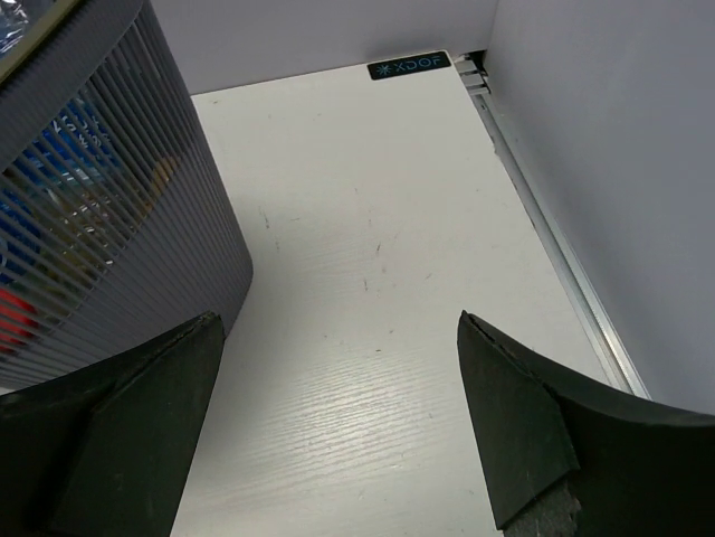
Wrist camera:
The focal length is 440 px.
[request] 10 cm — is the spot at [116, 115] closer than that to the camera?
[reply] No.
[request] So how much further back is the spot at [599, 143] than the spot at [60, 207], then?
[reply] Looks like 23.1 cm.
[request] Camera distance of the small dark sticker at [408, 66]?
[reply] Somewhere near 58.8 cm.
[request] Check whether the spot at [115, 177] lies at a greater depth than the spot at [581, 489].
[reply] Yes.
